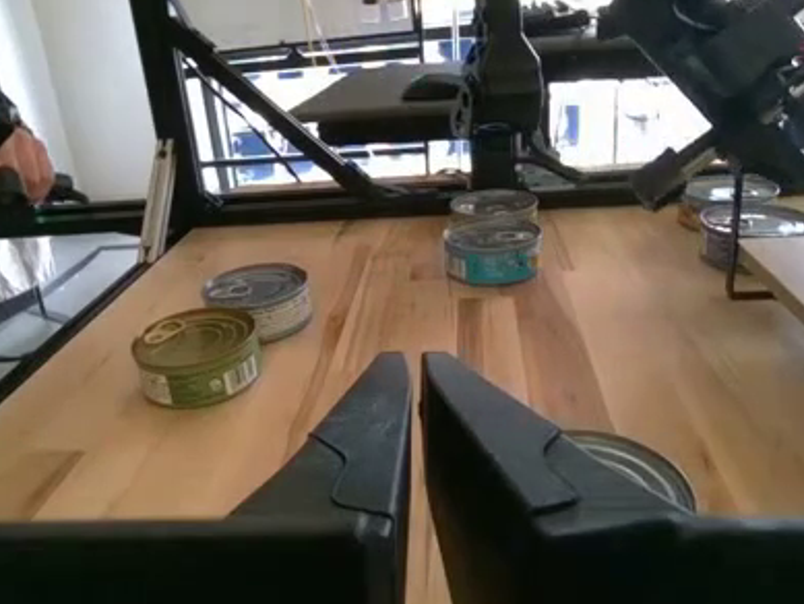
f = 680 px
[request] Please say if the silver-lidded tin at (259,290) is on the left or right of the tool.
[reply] Left.
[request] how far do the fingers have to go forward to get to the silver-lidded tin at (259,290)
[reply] 39.0 centimeters.
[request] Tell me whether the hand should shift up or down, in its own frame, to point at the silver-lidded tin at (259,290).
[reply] Down.
